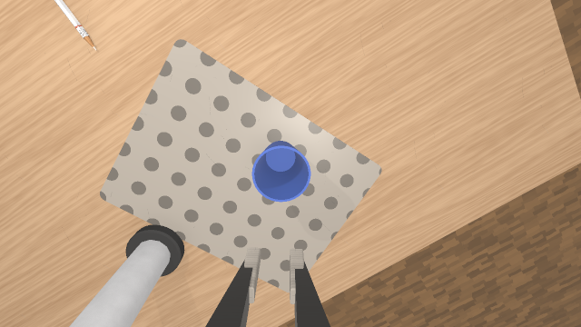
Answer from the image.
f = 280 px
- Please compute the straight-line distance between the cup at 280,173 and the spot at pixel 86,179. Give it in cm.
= 31.2
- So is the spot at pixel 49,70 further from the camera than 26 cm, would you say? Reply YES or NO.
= YES
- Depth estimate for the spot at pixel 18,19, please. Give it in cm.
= 39.0
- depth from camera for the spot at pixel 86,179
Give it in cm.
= 45.4
